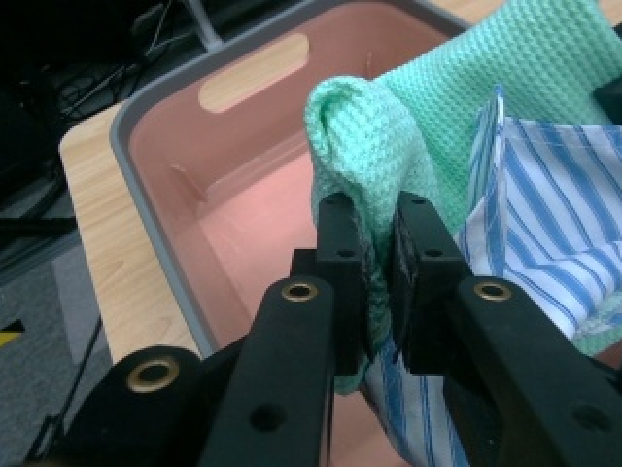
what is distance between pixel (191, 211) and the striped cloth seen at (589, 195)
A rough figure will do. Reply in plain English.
The estimated distance from the striped cloth seen at (589, 195) to pixel (191, 211) is 248 mm.
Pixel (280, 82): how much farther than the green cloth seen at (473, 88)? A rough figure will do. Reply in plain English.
Depth-wise, pixel (280, 82) exceeds the green cloth seen at (473, 88) by 175 mm.
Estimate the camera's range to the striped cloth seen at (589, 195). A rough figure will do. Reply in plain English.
The camera depth at the striped cloth seen at (589, 195) is 110 mm.
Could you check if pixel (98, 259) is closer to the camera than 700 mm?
Yes
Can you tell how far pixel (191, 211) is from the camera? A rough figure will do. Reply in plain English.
The camera depth at pixel (191, 211) is 300 mm.
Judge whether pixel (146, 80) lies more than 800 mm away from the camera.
Yes
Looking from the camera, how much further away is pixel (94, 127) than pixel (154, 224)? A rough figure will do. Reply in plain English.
Pixel (94, 127) is more remote from the camera than pixel (154, 224) by 205 mm.
